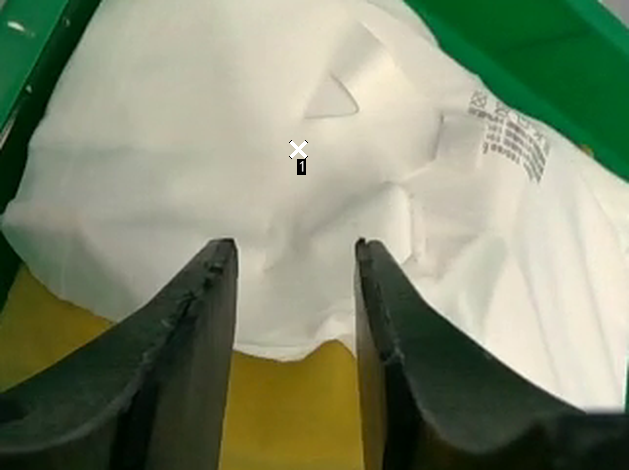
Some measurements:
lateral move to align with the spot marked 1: 0.6 centimeters left
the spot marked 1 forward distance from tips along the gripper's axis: 6.7 centimeters
